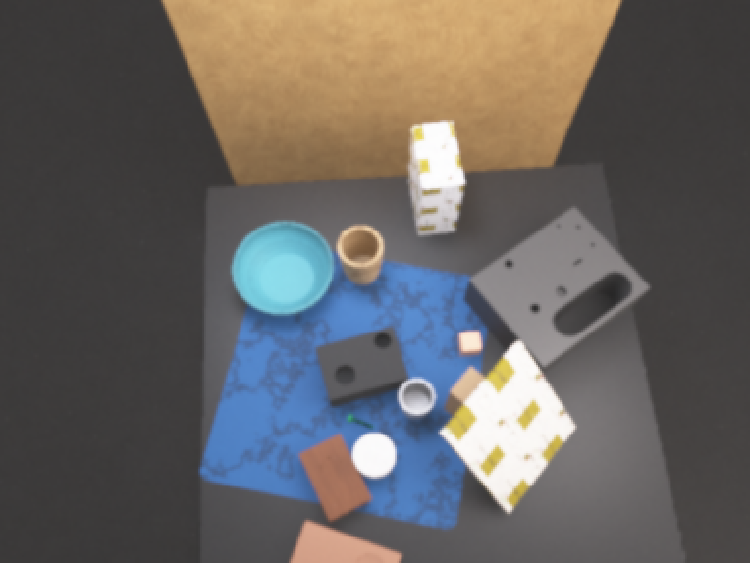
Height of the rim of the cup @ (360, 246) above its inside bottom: 78mm
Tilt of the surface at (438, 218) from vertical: 0°
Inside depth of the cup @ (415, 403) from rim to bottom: 45mm
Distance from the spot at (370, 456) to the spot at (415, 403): 104mm
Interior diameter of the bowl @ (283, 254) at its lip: 143mm
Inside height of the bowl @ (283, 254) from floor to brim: 42mm
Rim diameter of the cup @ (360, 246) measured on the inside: 57mm
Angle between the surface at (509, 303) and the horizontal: 0°
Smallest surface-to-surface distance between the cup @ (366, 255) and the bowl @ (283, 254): 11mm
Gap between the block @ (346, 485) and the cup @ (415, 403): 93mm
